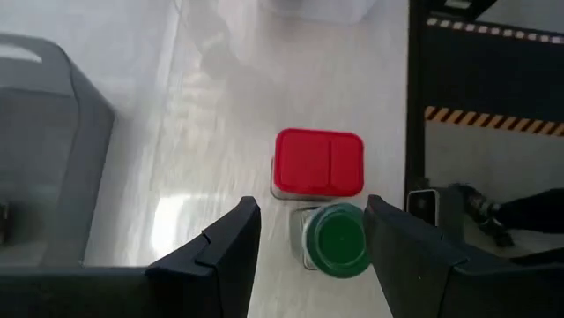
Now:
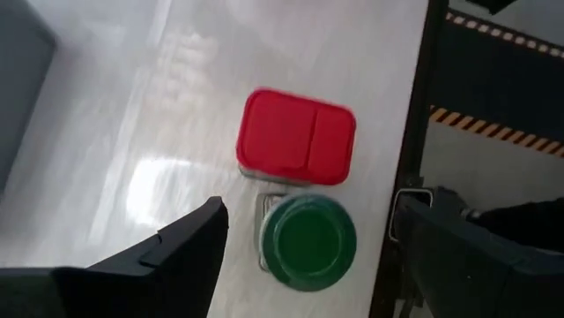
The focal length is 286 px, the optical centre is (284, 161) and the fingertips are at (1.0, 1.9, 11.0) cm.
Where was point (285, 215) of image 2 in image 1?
[321, 221]
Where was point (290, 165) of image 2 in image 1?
[317, 185]
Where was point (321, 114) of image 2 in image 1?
[334, 141]
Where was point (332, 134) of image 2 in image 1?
[345, 156]
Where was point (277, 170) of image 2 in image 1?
[307, 189]
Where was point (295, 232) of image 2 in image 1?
[329, 233]
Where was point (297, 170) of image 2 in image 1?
[323, 187]
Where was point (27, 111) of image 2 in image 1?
[99, 171]
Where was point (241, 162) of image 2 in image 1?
[279, 187]
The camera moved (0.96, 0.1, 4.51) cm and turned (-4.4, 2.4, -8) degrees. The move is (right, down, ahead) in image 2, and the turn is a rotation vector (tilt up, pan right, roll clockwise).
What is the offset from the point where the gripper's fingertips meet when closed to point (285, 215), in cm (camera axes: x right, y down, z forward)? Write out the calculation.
In image 1: (321, 221)
Lens distortion: small
Without the rotation = (321, 221) rotated by (4.4, -2.4, 8) degrees = (301, 202)
Disparity in x = 301 − 285 = 16 px
Pixels from centre = 301 − 284 = 17 px
Depth = (focal length × move right − pixels from centre × move ahead) / disparity = (286 × 0.96 − 17 × 4.51) / 16 = (274.56 − 76.67) / 16 = 197.89 / 16 = 12.4 cm
Right of the camera = (x − centre x) × depth / focal length = (285 − 284) × 12.4 / 286 = 0.0 cm
Down from the camera = (y − centre y) × depth / focal length = (215 − 161) × 12.4 / 286 = 2.3 cm
Offset = (right, down, depth) − fingertips = (0.0, 2.3, 12.4) − (1.0, 1.9, 11.0) = (-1.0, 0.4, 1.4) cm
If I closed now, would that point be between the fingertips? maybe
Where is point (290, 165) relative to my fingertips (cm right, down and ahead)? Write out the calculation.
In image 1: (317, 185)
Lens distortion: small
Without the rotation = (317, 185) rotated by (4.4, -2.4, 8) degrees = (303, 166)
Disparity in x = 303 − 290 = 13 px
Pixels from centre = 303 − 284 = 19 px
Depth = (focal length × move right − pixels from centre × move ahead) / disparity = (286 × 0.96 − 19 × 4.51) / 13 = (274.56 − 85.69) / 13 = 188.87 / 13 = 14.5 cm
Right of the camera = (x − centre x) × depth / focal length = (290 − 284) × 14.5 / 286 = 0.3 cm
Down from the camera = (y − centre y) × depth / focal length = (165 − 161) × 14.5 / 286 = 0.2 cm
Offset = (right, down, depth) − fingertips = (0.3, 0.2, 14.5) − (1.0, 1.9, 11.0) = (-0.7, -1.7, 3.5) cm
If I closed now, would that point be between the fingertips? no
